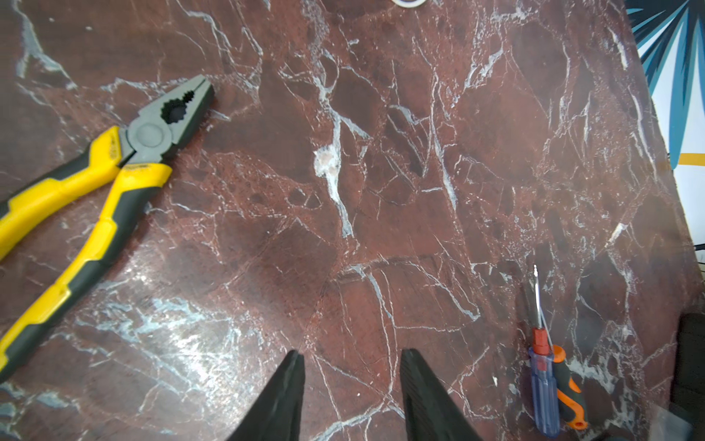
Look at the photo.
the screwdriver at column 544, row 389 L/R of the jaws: right
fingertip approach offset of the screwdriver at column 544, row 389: 8.2 cm
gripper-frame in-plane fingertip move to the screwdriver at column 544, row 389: right: 18.9 cm; down: 16.0 cm
